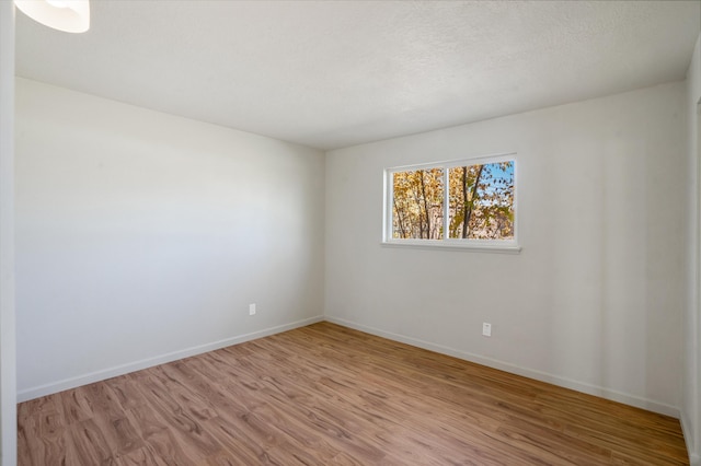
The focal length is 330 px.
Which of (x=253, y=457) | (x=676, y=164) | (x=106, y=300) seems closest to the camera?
(x=253, y=457)

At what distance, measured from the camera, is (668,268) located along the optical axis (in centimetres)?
242

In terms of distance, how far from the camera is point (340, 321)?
4.64 meters

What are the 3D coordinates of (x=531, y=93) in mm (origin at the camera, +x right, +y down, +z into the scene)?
(1442, -1111, 2645)

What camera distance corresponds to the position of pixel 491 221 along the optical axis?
337cm

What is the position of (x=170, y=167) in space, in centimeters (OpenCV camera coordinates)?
(-179, -65, 330)

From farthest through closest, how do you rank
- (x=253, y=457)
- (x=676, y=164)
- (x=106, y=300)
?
(x=106, y=300) > (x=676, y=164) > (x=253, y=457)

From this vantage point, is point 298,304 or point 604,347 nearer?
point 604,347

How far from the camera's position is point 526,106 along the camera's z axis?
9.59ft

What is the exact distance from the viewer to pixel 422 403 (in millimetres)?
2580

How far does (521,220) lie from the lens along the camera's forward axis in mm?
3088

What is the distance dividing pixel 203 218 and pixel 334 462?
267 centimetres

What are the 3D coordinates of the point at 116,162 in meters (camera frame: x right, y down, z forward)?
(-2.08, -0.63, 2.96)

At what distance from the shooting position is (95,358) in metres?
2.86

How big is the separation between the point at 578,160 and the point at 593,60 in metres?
0.91

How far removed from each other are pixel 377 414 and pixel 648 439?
1.75 metres

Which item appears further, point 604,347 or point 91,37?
point 604,347

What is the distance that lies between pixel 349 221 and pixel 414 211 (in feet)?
3.09

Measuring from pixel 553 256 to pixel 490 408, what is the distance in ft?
4.58

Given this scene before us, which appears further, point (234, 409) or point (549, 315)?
point (549, 315)

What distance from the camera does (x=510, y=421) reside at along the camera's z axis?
2330 millimetres

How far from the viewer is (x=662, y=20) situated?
171 cm

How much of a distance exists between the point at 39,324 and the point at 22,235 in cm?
70
